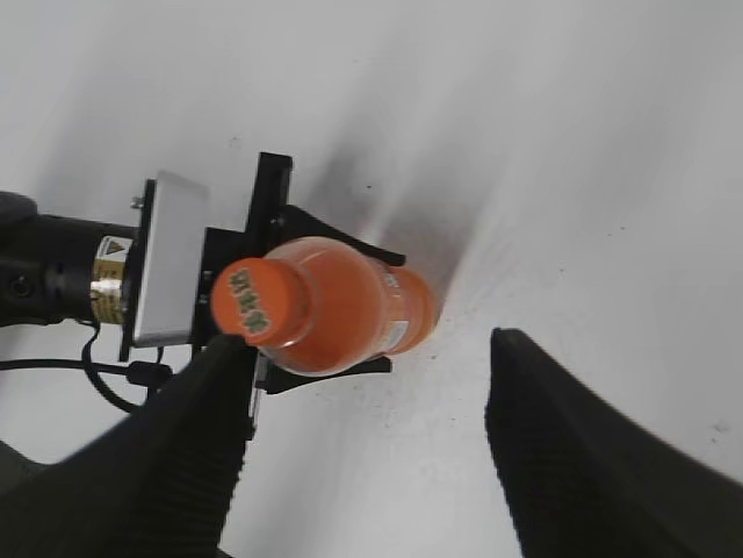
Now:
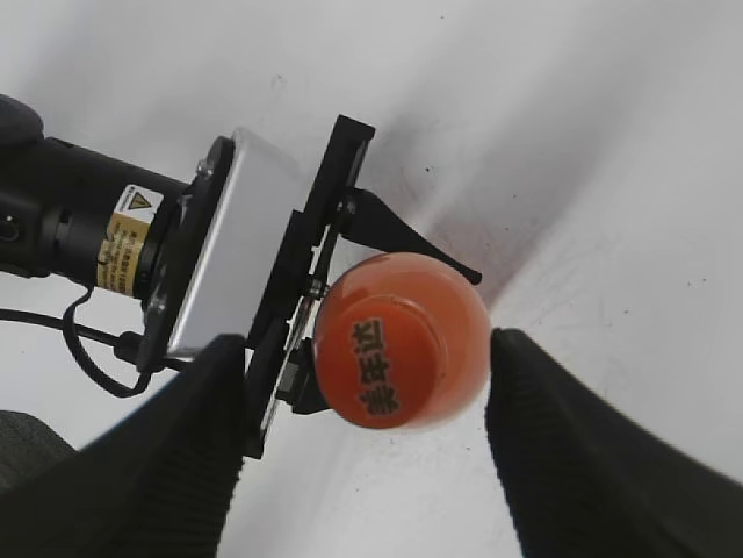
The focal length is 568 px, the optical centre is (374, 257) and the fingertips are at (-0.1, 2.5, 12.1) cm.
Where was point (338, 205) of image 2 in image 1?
[271, 221]
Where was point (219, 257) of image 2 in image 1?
[157, 271]
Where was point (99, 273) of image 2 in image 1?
[94, 308]
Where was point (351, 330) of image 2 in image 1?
[229, 280]
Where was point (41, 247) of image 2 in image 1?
[47, 296]
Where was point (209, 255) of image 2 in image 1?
[148, 270]
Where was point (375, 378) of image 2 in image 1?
[249, 308]
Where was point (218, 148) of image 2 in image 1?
[146, 188]
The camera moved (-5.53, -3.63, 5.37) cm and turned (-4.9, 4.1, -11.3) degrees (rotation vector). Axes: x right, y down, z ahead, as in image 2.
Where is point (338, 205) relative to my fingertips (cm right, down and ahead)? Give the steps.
Same point in image 1: (271, 221)
Lens distortion: small
Corrected for the turn = (271, 221) rotated by (4.9, -4.1, 11.3) degrees = (241, 147)
Parallax in x = 241 - 338 = -97 px
Pixels from centre = 241 - 374 = -133 px
Depth = (focal length * move right - pixels from centre * move ahead) / parallax = (568 * (-5.53) - (-133) * 5.37) / (-97) = (-3141.04 - (-714.21)) / (-97) = -2426.83 / (-97) = 25.0 cm
Right of the camera = (x - centre x) * depth / focal length = (338 - 374) * 25.0 / 568 = -1.6 cm
Down from the camera = (y - centre y) * depth / focal length = (205 - 257) * 25.0 / 568 = -2.3 cm
Offset = (right, down, depth) - fingertips = (-1.6, -2.3, 25.0) - (-0.1, 2.5, 12.1) = (-1.5, -4.8, 12.9) cm
Is that point where the fingertips would close? no
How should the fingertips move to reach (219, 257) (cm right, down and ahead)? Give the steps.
Same point in image 1: (157, 271)
Lens distortion: small
Corrected for the turn = (157, 271) rotated by (4.9, -4.1, 11.3) degrees = (114, 174)
Parallax in x = 114 - 219 = -105 px
Pixels from centre = 114 - 374 = -260 px
Depth = (focal length * move right - pixels from centre * move ahead) / parallax = (568 * (-5.53) - (-260) * 5.37) / (-105) = (-3141.04 - (-1396.2)) / (-105) = -1744.84 / (-105) = 16.6 cm
Right of the camera = (x - centre x) * depth / focal length = (219 - 374) * 16.6 / 568 = -4.5 cm
Down from the camera = (y - centre y) * depth / focal length = (257 - 257) * 16.6 / 568 = 0.0 cm
Offset = (right, down, depth) - fingertips = (-4.5, 0.0, 16.6) - (-0.1, 2.5, 12.1) = (-4.4, -2.5, 4.5) cm
Is that point where the fingertips would close? no
